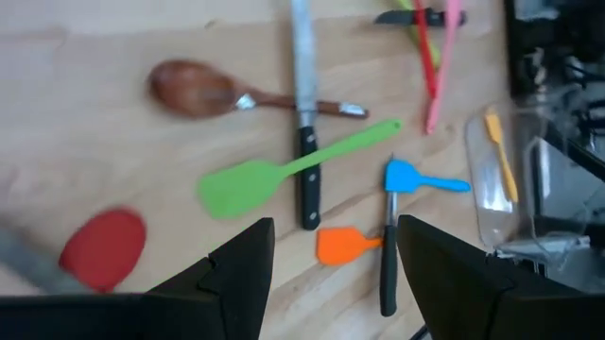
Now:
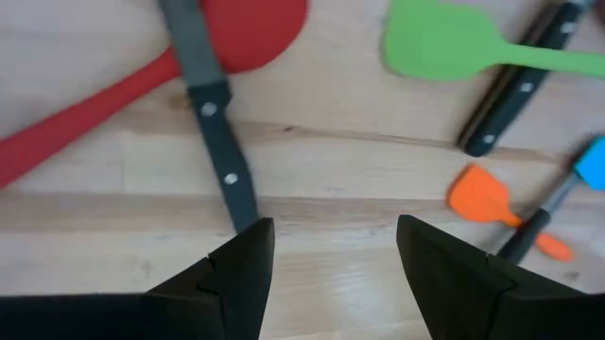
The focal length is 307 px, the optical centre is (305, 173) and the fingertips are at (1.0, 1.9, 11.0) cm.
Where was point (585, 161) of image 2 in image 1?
[389, 181]
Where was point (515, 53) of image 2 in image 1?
[290, 168]
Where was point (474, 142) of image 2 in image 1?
[306, 222]
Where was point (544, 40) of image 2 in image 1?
[303, 151]
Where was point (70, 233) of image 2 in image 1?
out of view
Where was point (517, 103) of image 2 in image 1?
[314, 187]
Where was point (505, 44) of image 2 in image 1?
[281, 167]
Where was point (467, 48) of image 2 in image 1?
[260, 182]
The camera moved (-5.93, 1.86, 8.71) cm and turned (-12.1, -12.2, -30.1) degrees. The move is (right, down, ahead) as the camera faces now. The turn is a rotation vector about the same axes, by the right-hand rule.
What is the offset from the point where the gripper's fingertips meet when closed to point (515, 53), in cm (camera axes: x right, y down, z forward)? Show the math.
Same point in image 1: (290, 168)
Lens distortion: small
With the camera's turn undone = (290, 168) rotated by (12.1, 12.2, 30.1) degrees = (376, 114)
Disparity in x = 376 − 515 = -139 px
Pixels from centre = 376 − 305 = 71 px
Depth = (focal length × move right − pixels from centre × move ahead) ÷ disparity = (307 × (-5.93) − 71 × 8.71) ÷ (-139) = (-1820.51 − 618.41) ÷ (-139) = -2438.92 ÷ (-139) = 17.5 cm
Right of the camera ≈ 12.2 cm
Down from the camera ≈ -7.0 cm
From the fingertips = (right, down, depth) − fingertips = (12.2, -7.0, 17.5) − (1.0, 1.9, 11.0) = (11.2, -8.9, 6.5) cm
Would closing now pinch that exact spot? no
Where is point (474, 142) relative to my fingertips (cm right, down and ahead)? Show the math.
Same point in image 1: (306, 222)
Lens distortion: small
With the camera's turn undone = (306, 222) rotated by (12.1, 12.2, 30.1) degrees = (361, 171)
Disparity in x = 361 − 474 = -113 px
Pixels from centre = 361 − 305 = 56 px
Depth = (focal length × move right − pixels from centre × move ahead) ÷ disparity = (307 × (-5.93) − 56 × 8.71) ÷ (-113) = (-1820.51 − 487.76) ÷ (-113) = -2308.27 ÷ (-113) = 20.4 cm
Right of the camera = (x − centre x) × depth ÷ focal length = (474 − 305) × 20.4 ÷ 307 = 11.2 cm
Down from the camera = (y − centre y) × depth ÷ focal length = (142 − 173) × 20.4 ÷ 307 = -2.1 cm
From the fingertips = (right, down, depth) − fingertips = (11.2, -2.1, 20.4) − (1.0, 1.9, 11.0) = (10.2, -4.0, 9.4) cm
Would closing now pinch that exact spot? no
